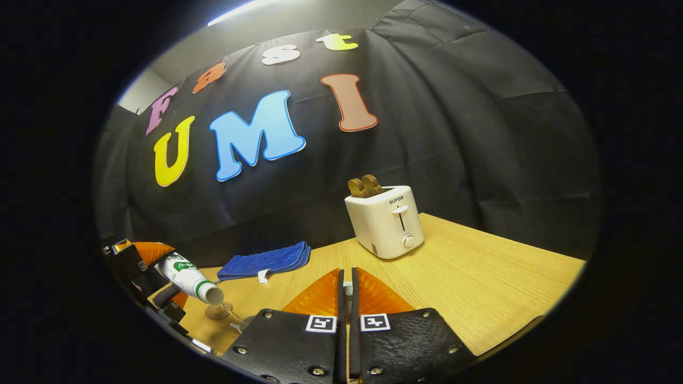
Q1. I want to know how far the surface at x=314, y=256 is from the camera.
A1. 47.3 cm.

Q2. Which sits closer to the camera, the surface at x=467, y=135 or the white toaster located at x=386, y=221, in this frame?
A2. The white toaster located at x=386, y=221.

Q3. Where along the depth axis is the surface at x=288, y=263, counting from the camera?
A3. 42.2 cm.

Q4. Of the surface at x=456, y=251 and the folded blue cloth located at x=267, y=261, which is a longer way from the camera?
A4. The folded blue cloth located at x=267, y=261.

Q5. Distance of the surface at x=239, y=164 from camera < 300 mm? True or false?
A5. False.

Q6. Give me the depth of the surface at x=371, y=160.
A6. 58.9 cm.

